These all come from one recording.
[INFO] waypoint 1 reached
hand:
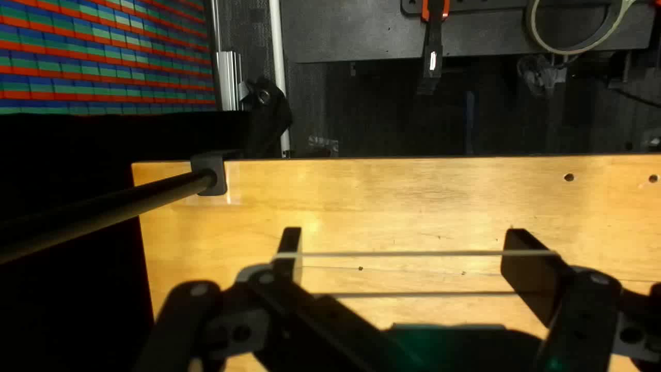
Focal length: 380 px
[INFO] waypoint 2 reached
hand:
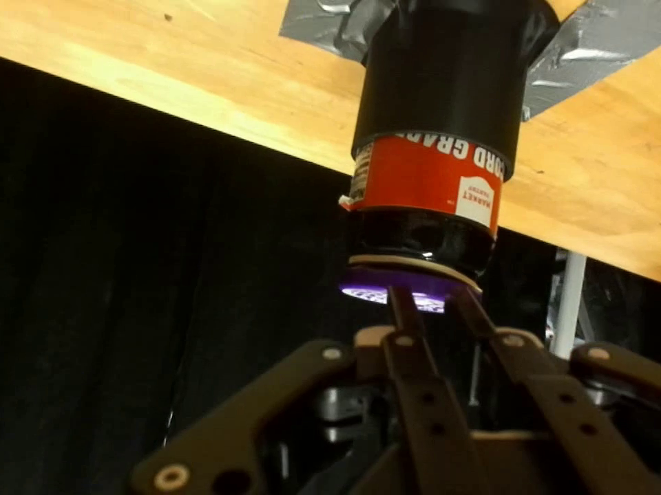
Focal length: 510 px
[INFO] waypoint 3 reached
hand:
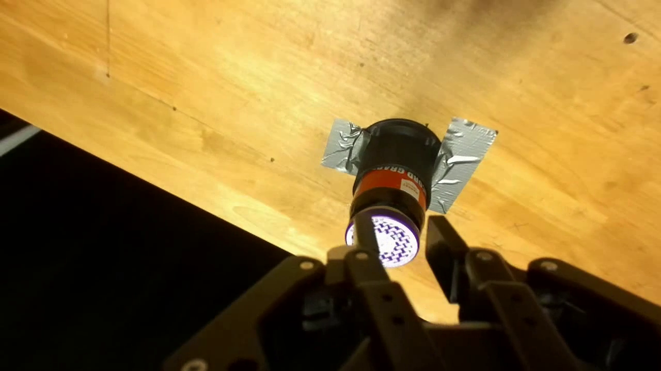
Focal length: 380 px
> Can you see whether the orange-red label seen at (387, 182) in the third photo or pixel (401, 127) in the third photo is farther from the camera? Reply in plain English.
Checking the orange-red label seen at (387, 182) in the third photo against pixel (401, 127) in the third photo, the farther from the camera turns out to be pixel (401, 127) in the third photo.
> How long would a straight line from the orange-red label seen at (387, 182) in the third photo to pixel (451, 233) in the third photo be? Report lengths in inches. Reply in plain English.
The real-world distance between the orange-red label seen at (387, 182) in the third photo and pixel (451, 233) in the third photo is approximately 7.8 in.
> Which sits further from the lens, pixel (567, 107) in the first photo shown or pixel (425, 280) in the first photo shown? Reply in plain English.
Comparing pixel (425, 280) in the first photo shown with pixel (567, 107) in the first photo shown, the object at greater depth is pixel (567, 107) in the first photo shown.
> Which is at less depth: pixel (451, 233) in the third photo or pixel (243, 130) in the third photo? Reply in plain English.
Of pixel (451, 233) in the third photo and pixel (243, 130) in the third photo, the one in front from the camera's view is pixel (451, 233) in the third photo.
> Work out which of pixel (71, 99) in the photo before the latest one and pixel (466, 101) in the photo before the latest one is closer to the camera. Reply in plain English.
Depth-wise, of pixel (71, 99) in the photo before the latest one and pixel (466, 101) in the photo before the latest one, the nearer is pixel (466, 101) in the photo before the latest one.
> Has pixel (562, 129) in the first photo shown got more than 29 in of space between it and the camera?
Yes
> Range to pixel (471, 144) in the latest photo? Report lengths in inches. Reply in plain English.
Seen from the camera, pixel (471, 144) in the latest photo lies at a depth of 15.9 in.
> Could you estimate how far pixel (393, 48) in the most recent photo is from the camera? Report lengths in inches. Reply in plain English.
The distance from the camera to pixel (393, 48) in the most recent photo is 14.2 in.
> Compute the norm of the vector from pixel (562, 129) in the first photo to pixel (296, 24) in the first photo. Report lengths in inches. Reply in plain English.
Going straight from pixel (562, 129) in the first photo to pixel (296, 24) in the first photo covers 35.9 in.
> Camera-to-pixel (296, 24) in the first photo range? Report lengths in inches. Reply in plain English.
From where the picture was taken, pixel (296, 24) in the first photo is about 21.6 in away.
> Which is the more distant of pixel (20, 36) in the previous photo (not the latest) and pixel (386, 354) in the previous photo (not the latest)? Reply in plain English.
Between pixel (20, 36) in the previous photo (not the latest) and pixel (386, 354) in the previous photo (not the latest), the one lying at greater depth is pixel (20, 36) in the previous photo (not the latest).
